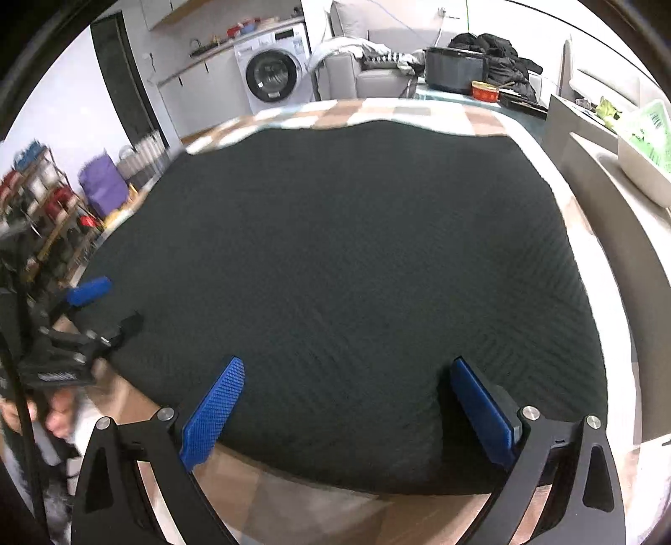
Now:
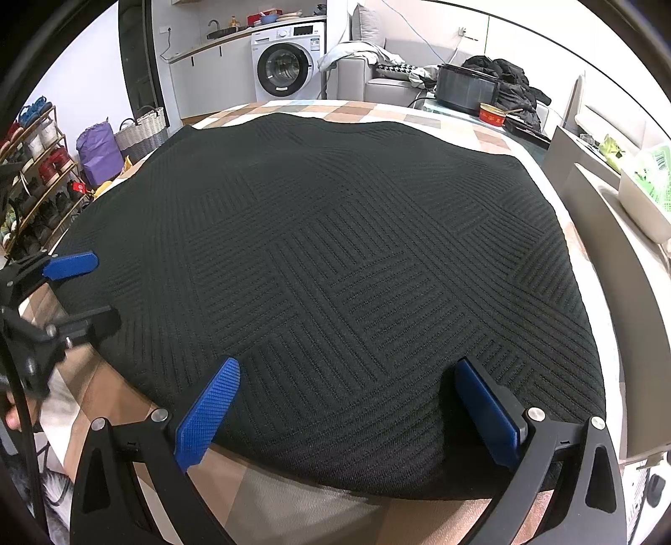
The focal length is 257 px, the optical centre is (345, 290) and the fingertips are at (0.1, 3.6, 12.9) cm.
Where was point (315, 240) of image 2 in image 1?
[313, 253]
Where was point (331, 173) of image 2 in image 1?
[323, 181]
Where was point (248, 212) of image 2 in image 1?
[249, 228]
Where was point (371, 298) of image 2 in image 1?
[366, 302]
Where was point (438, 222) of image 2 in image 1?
[430, 217]
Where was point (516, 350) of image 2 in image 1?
[511, 344]
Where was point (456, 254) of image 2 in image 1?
[447, 247]
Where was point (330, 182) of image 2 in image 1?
[323, 189]
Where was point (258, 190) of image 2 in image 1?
[257, 206]
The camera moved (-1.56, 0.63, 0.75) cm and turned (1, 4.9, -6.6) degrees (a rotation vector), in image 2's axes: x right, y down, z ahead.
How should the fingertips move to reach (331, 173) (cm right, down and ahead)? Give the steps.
In image 1: (323, 181)
Lens distortion: small
Without the rotation = (323, 181) rotated by (-1, -4.9, 6.6) degrees = (313, 182)
Disparity in x = 313 − 331 = -18 px
Pixels from centre = 313 − 345 = -32 px
Depth = (focal length × move right − pixels from centre × move ahead) ÷ disparity = (257 × (-1.56) − (-32) × 0.75) ÷ (-18) = (-400.92 − (-24)) ÷ (-18) = -376.92 ÷ (-18) = 20.9 cm
Right of the camera ≈ -1.3 cm
Down from the camera ≈ -10.3 cm
Offset = (right, down, depth) − fingertips = (-1.3, -10.3, 20.9) − (0.1, 3.6, 12.9) = (-1.4, -13.9, 8.0) cm
Would the fingertips close on that exact spot? no
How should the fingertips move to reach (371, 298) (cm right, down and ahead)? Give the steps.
In image 1: (366, 302)
Lens distortion: small
Without the rotation = (366, 302) rotated by (-1, -4.9, 6.6) degrees = (342, 308)
Disparity in x = 342 − 371 = -29 px
Pixels from centre = 342 − 345 = -3 px
Depth = (focal length × move right − pixels from centre × move ahead) ÷ disparity = (257 × (-1.56) − (-3) × 0.75) ÷ (-29) = (-400.92 − (-2.25)) ÷ (-29) = -398.67 ÷ (-29) = 13.7 cm
Right of the camera = (x − centre x) × depth ÷ focal length = (371 − 345) × 13.7 ÷ 257 = 1.4 cm
Down from the camera = (y − centre y) × depth ÷ focal length = (298 − 290) × 13.7 ÷ 257 = 0.4 cm
Offset = (right, down, depth) − fingertips = (1.4, 0.4, 13.7) − (0.1, 3.6, 12.9) = (1.3, -3.2, 0.8) cm
Would the fingertips close on that exact spot? no
